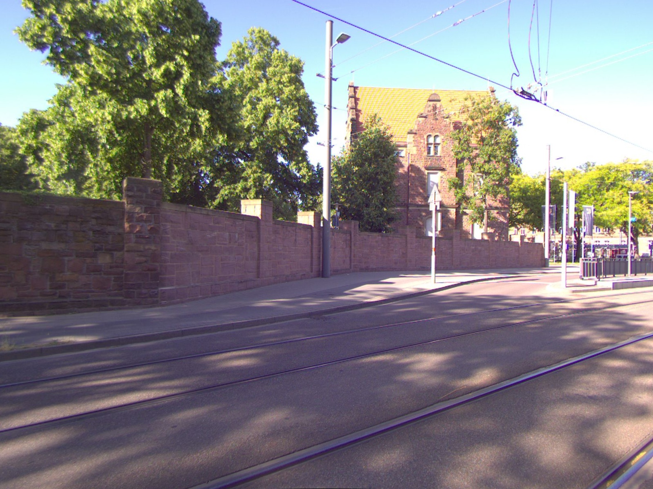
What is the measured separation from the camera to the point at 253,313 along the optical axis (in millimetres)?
8241

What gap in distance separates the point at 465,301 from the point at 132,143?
15.2 meters

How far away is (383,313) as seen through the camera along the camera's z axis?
930cm

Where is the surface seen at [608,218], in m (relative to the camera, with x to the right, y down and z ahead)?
(33.84, -2.98, 47.91)

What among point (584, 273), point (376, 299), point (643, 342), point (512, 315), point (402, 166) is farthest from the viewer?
point (402, 166)

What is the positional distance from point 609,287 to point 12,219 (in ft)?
63.4

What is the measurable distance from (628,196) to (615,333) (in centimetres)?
5508

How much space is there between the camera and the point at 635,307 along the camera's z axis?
10654mm

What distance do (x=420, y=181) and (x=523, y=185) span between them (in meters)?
28.1

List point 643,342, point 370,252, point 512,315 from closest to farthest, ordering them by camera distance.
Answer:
point 643,342
point 512,315
point 370,252

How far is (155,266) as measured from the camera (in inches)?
362

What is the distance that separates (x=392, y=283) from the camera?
14.8 metres

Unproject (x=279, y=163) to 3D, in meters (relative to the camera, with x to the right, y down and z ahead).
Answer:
(-4.00, -6.63, 34.22)

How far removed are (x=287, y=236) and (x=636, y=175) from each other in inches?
2008

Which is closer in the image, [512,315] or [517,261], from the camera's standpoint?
[512,315]

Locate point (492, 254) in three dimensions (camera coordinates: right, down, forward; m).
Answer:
(12.81, 0.73, 30.93)

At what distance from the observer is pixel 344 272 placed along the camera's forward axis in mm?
18326

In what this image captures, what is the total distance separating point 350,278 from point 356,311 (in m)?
6.47

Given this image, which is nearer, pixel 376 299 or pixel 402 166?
pixel 376 299

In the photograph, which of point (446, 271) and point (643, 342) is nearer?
point (643, 342)

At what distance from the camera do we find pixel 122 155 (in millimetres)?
19126

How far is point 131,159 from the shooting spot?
2061cm

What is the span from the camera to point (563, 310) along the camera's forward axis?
9917 mm
